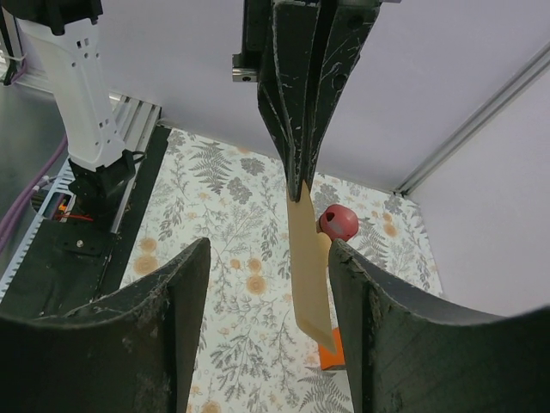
Along the camera's viewing axis, the point at 85,271 is 53.6 cm out.
In camera coordinates, the point at 99,101 has a depth of 42.8 cm.
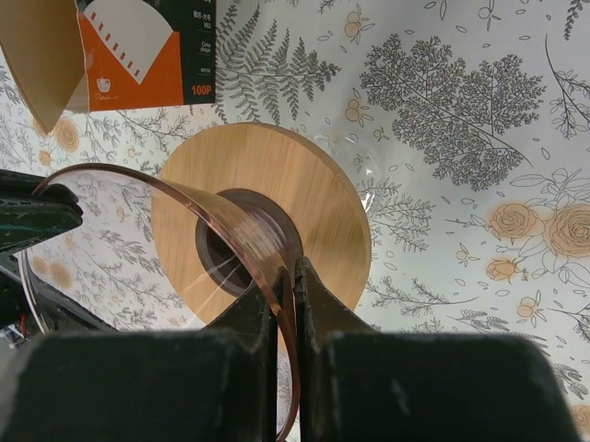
Along the camera's viewing axis, the point at 390,72 is 26.1 cm out.
In camera coordinates, the point at 569,253 has a depth of 25.4 cm.
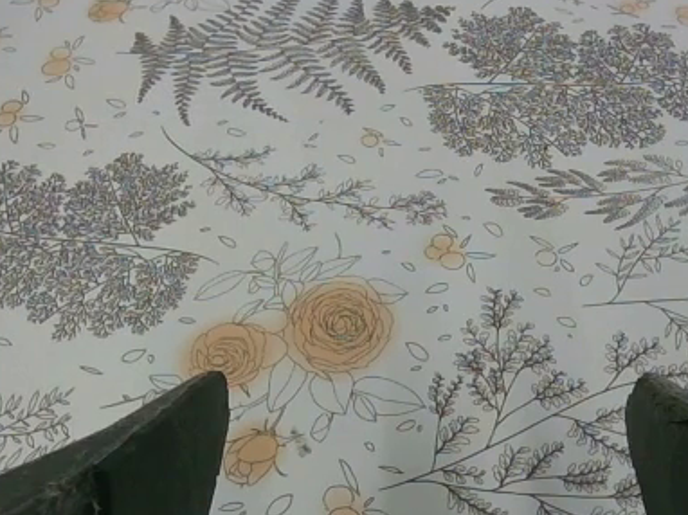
Along the camera's viewing axis, the point at 625,18 is 34.9 cm out.
In camera coordinates, the point at 488,506 has a depth of 21.8 cm.
